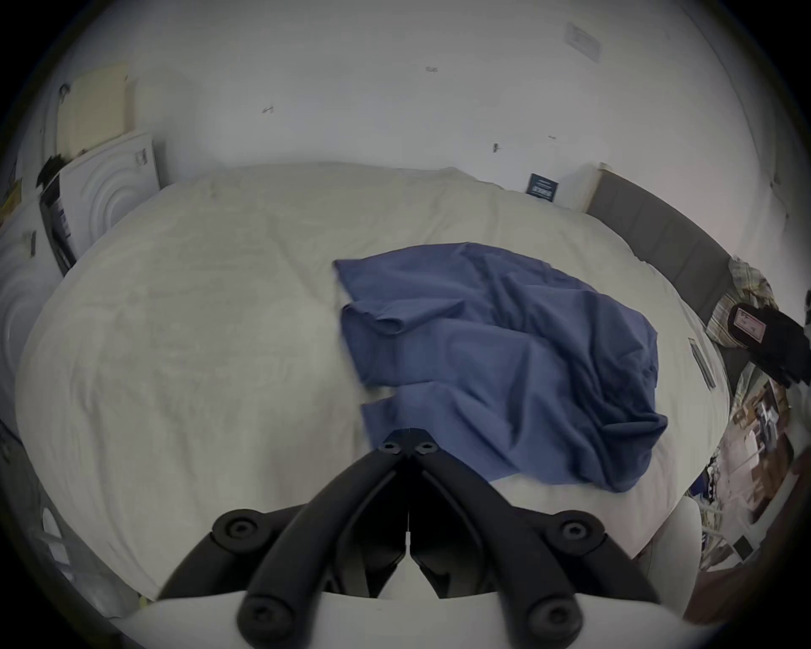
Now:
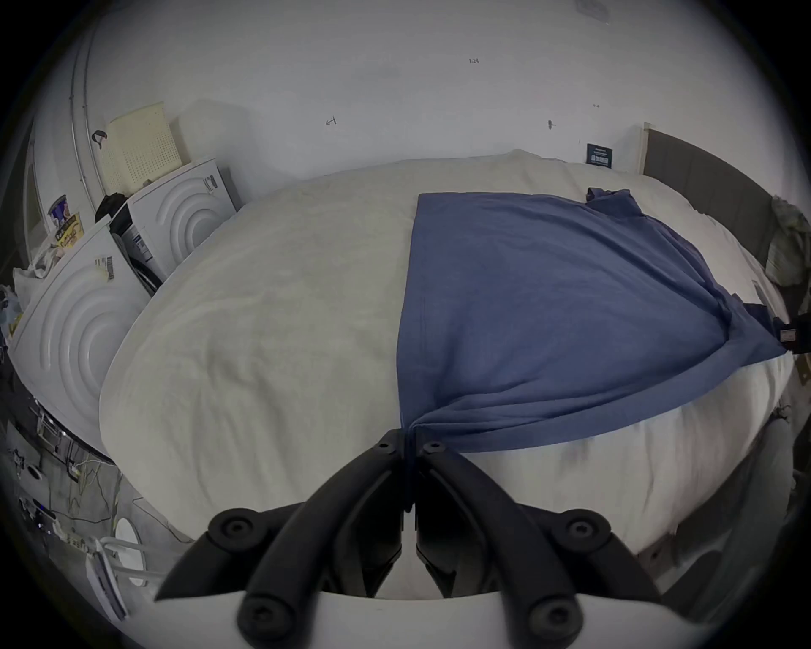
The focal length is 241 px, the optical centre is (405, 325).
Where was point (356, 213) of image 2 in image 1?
[229, 223]
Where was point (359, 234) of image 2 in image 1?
[214, 251]
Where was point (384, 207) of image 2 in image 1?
[258, 218]
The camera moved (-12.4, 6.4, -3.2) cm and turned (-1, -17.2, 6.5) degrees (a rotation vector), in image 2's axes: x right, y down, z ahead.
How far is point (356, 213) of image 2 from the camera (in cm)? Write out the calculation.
Match in image 1: (229, 223)
Lens distortion: too large to triangulate
Depth by eye ≈ 44.0 cm
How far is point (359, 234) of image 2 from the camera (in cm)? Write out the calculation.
Match in image 1: (214, 251)
Lens distortion: too large to triangulate
Depth by eye ≈ 37.5 cm
